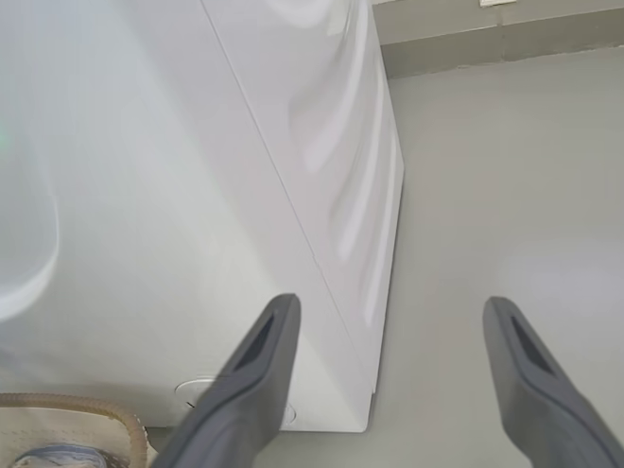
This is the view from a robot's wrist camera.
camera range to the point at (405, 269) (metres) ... 0.472
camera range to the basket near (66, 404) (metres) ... 0.339
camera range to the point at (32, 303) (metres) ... 0.292
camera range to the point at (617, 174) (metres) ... 0.462
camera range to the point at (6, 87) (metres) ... 0.185
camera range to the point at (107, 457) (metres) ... 0.379
